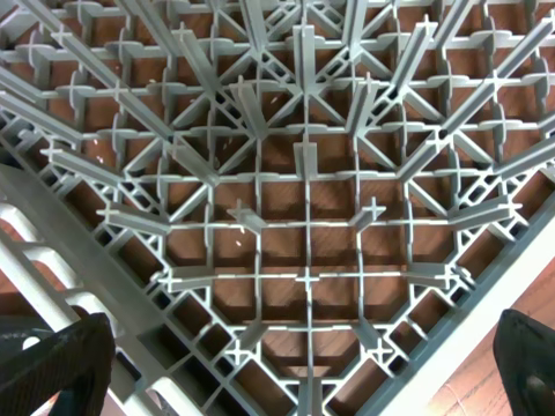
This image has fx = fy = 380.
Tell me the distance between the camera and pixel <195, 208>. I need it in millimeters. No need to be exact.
The image puts pixel <195, 208> at a depth of 305 mm.
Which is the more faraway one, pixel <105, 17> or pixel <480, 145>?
Comparing pixel <105, 17> with pixel <480, 145>, the object at greater depth is pixel <105, 17>.
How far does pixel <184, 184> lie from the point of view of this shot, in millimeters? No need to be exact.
From the lens, pixel <184, 184> is about 305 mm away.
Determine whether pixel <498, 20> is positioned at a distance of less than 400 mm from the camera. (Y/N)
Y
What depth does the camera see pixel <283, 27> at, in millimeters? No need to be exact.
In this image, the depth of pixel <283, 27> is roughly 309 mm.
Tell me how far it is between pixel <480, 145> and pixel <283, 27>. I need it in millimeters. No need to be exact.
The straight-line distance between pixel <480, 145> and pixel <283, 27> is 186 mm.
